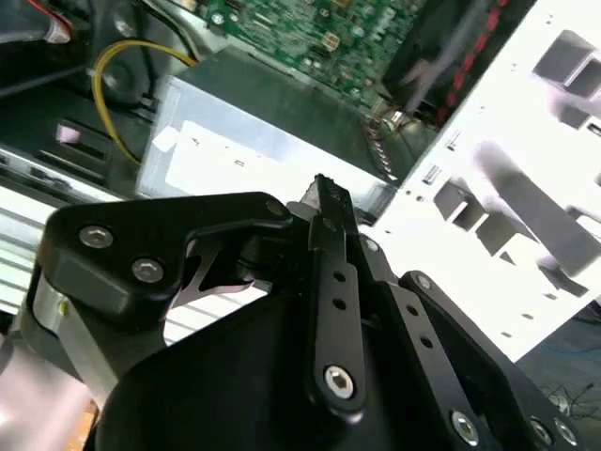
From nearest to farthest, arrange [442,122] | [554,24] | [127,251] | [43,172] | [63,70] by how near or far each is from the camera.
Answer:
[127,251] → [554,24] → [442,122] → [43,172] → [63,70]

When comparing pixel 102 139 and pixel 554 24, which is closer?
pixel 554 24

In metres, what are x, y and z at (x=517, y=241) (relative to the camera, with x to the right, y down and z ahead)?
(0.221, 0.020, 0.374)

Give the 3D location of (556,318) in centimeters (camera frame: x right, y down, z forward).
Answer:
(33.9, 12.6, 48.5)

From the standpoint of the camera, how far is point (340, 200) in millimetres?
151

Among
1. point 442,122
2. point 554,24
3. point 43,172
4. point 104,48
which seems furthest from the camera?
point 104,48

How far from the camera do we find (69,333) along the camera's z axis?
7.6cm

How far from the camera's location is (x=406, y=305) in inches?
3.79

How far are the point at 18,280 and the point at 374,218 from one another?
1.633ft

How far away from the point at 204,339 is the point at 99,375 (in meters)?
0.02

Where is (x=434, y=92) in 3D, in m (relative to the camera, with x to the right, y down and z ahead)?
(0.070, -0.068, 0.193)

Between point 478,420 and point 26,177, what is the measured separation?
0.832 feet

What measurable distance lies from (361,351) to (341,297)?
1.6cm

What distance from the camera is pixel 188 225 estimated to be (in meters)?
0.09

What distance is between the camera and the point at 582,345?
1.69m

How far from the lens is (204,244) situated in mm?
97

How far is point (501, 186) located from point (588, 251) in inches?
5.11

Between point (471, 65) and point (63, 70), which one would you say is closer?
point (471, 65)

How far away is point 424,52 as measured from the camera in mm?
220

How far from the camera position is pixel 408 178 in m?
0.21

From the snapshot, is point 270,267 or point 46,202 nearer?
point 270,267

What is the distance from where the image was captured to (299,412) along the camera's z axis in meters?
0.06

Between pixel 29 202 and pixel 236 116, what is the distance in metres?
0.14
